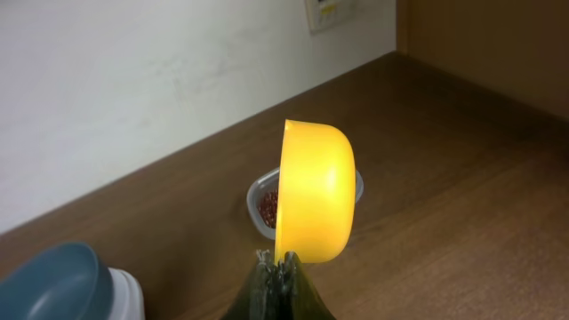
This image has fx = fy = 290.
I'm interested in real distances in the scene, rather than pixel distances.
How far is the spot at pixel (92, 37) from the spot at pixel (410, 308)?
643 millimeters
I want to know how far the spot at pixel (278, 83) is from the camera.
700 millimeters
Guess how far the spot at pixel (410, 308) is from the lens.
340 millimeters
